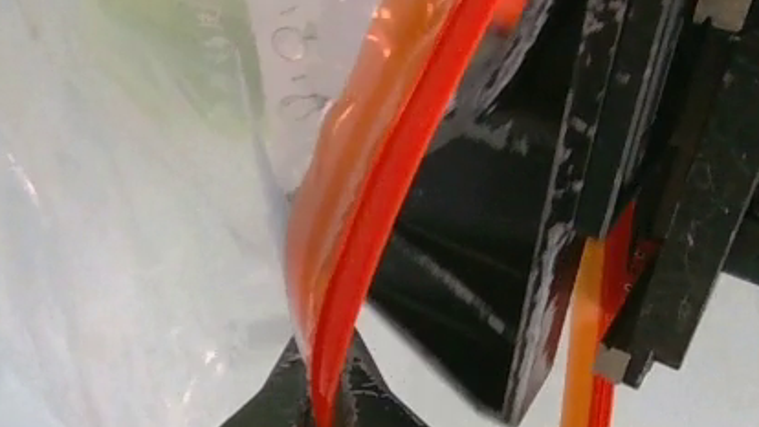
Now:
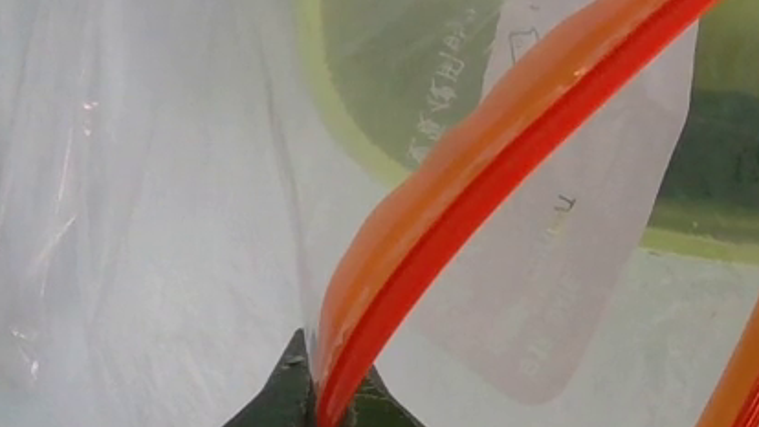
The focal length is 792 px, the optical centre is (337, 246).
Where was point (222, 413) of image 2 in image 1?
[90, 382]
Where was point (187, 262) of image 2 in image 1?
[39, 247]
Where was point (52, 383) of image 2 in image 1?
out of view
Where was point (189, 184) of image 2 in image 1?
[31, 178]
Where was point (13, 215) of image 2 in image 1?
out of view
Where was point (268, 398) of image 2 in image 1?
on the gripper
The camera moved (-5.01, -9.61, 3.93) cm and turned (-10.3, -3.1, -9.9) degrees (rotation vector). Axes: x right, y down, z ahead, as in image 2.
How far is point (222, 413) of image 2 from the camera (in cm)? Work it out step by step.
Same point in image 1: (90, 382)
Lens distortion: small
Without the rotation = (90, 382) rotated by (10.3, 3.1, 9.9) degrees = (131, 198)
Parallax in y = 198 − 413 = -215 px
Pixels from centre = 198 − 246 = -48 px
Depth = (focal length × move down − pixels from centre × move ahead) / parallax = (792 × (-9.61) − (-48) × 3.93) / (-215) = (-7611.12 − (-188.64)) / (-215) = -7422.48 / (-215) = 34.5 cm
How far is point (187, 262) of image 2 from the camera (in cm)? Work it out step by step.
Same point in image 1: (39, 247)
Lens distortion: small
Without the rotation = (39, 247) rotated by (10.3, 3.1, 9.9) degrees = (98, 57)
Parallax in y = 57 − 262 = -205 px
Pixels from centre = 57 − 246 = -189 px
Depth = (focal length × move down − pixels from centre × move ahead) / parallax = (792 × (-9.61) − (-189) × 3.93) / (-205) = (-7611.12 − (-742.77)) / (-205) = -6868.35 / (-205) = 33.5 cm
